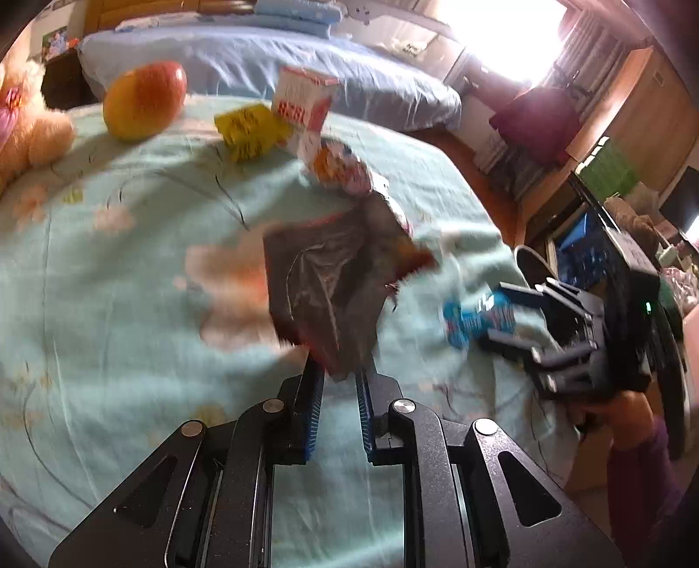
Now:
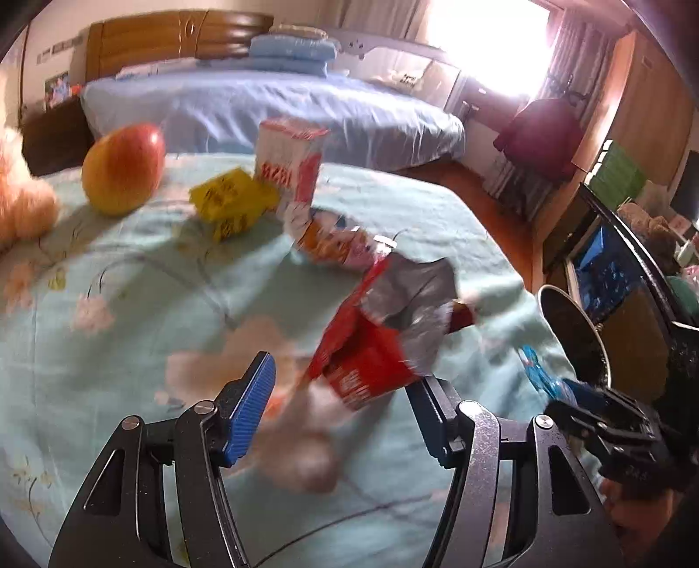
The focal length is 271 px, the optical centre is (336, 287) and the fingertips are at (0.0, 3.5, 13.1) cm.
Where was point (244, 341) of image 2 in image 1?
[259, 240]
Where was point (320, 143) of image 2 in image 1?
[331, 90]
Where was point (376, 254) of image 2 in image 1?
[372, 184]
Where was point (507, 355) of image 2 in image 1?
[481, 286]
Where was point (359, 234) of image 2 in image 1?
[360, 165]
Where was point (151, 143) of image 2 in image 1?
[177, 77]
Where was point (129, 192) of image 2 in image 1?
[152, 119]
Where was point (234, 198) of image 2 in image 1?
[254, 126]
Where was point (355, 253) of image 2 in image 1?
[356, 179]
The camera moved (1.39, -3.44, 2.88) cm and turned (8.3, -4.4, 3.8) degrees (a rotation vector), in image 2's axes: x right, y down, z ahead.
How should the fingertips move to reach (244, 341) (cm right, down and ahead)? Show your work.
In image 1: (259, 240)
Lens distortion: too large to triangulate
Estimated depth ≈ 14.7 cm
Right of the camera ≈ -5.3 cm
Down from the camera ≈ 3.1 cm
Offset = (right, down, depth) - fingertips = (-5.3, 3.1, 14.7) - (0.0, 3.5, 13.1) = (-5.3, -0.4, 1.6) cm
Between the fingers? no
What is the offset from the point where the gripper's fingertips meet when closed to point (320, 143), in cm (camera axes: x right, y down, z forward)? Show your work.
In image 1: (331, 90)
Lens distortion: too large to triangulate
Estimated depth ≈ 18.6 cm
Right of the camera ≈ -1.2 cm
Down from the camera ≈ -11.0 cm
Offset = (right, down, depth) - fingertips = (-1.2, -11.0, 18.6) - (0.0, 3.5, 13.1) = (-1.2, -14.5, 5.5) cm
Between the fingers? no
